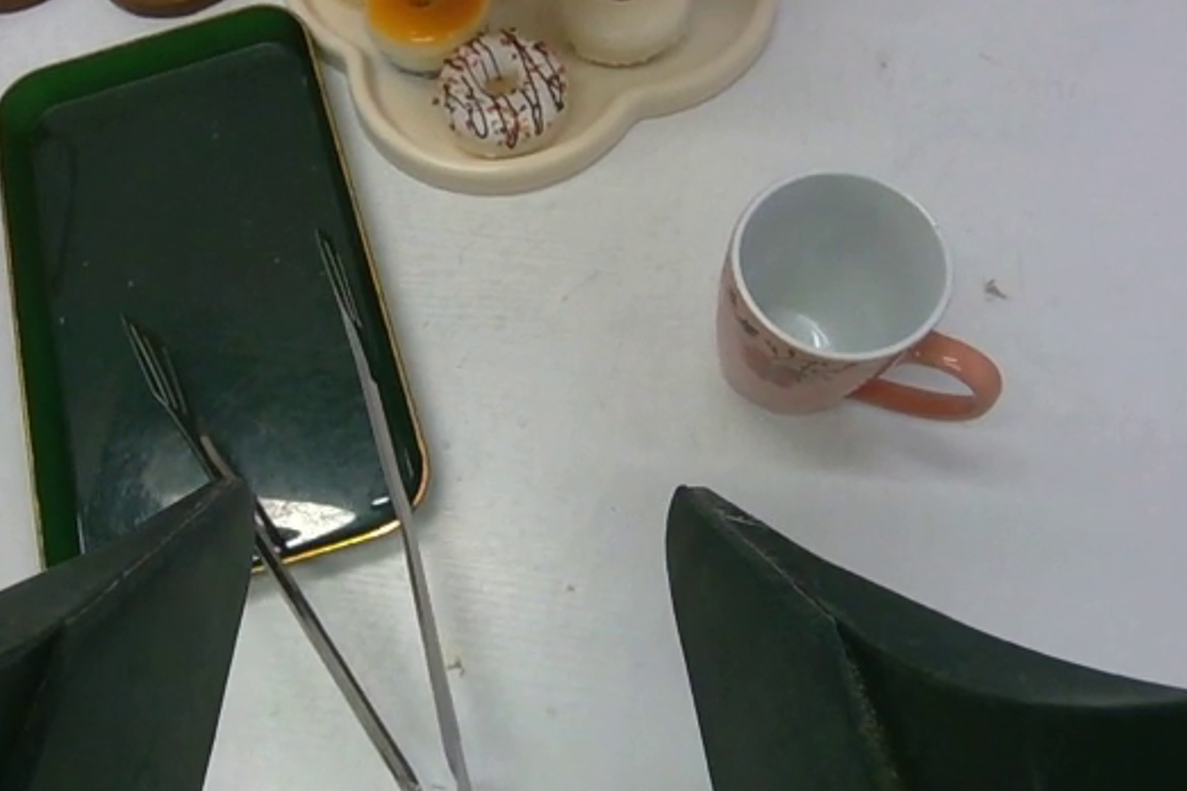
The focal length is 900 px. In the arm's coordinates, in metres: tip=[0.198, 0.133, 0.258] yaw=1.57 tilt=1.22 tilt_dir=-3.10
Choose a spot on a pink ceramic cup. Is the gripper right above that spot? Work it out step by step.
Pink ceramic cup: pixel (835, 273)
Where the gripper would land: (523, 637)
Gap right in the picture ≈ 0.141 m
Gap up in the picture ≈ 0.149 m
Picture right, in the arm's axes = (cos(yaw), sin(yaw)) = (cos(1.57), sin(1.57)) = (0.001, 1.000)
Picture up, in the arm's axes = (-sin(yaw), cos(yaw)) = (-1.000, 0.001)
Move = gap right × picture right + gap up × picture up = 0.141 × (0.001, 1.000) + 0.149 × (-1.000, 0.001) = (-0.149, 0.141) m
New position = tip + move = (0.198, 0.133) + (-0.149, 0.141) = (0.049, 0.274) m
Distance to move = √((-0.149)² + 0.141²) = 0.205 m
Lined up (within 0.02 m)? 0.205 ≥ 0.02, so no
